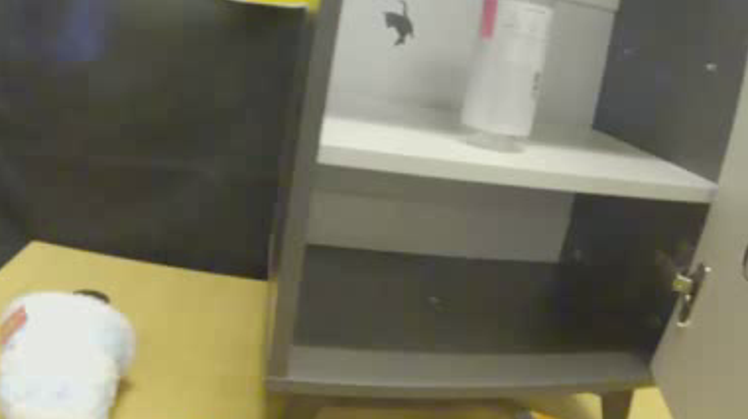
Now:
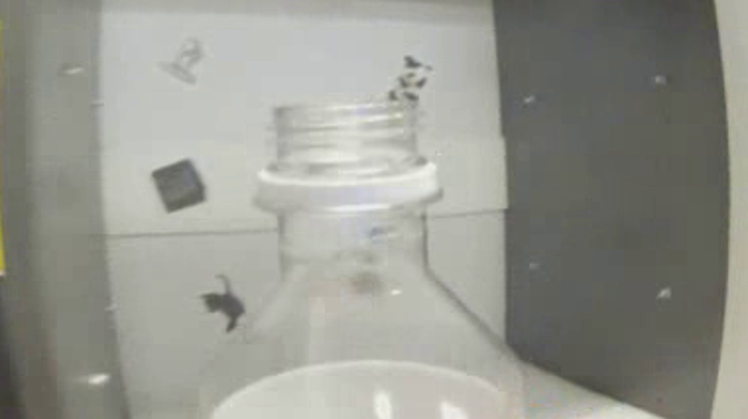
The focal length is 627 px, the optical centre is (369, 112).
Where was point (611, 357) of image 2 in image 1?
[661, 126]
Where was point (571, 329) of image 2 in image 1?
[639, 104]
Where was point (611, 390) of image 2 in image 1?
[656, 150]
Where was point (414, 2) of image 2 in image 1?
out of view
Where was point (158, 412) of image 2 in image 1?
[345, 93]
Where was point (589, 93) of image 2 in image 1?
out of view
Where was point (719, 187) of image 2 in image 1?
out of view
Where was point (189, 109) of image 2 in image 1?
out of view
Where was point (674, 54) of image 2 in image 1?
out of view
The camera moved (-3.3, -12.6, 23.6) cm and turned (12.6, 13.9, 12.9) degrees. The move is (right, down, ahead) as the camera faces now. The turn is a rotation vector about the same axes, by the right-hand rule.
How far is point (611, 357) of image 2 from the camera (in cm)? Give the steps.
Match in image 1: (661, 126)
Lens distortion: too large to triangulate
Estimated depth ≈ 45.0 cm
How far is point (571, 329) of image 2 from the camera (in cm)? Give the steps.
Match in image 1: (639, 104)
Lens distortion: too large to triangulate
Estimated depth ≈ 50.0 cm
